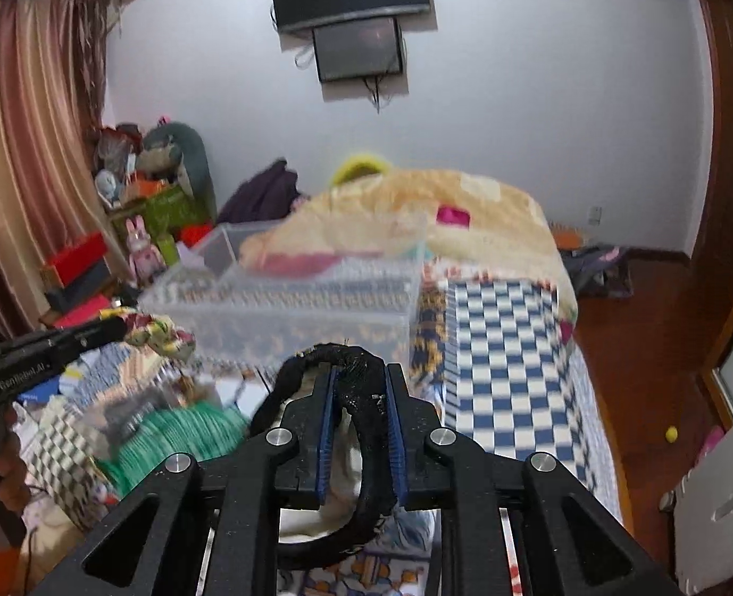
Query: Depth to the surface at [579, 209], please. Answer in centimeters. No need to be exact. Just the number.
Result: 146
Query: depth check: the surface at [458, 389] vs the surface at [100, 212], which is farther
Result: surface at [100, 212]
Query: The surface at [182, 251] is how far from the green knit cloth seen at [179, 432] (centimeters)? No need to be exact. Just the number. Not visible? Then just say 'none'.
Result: 118
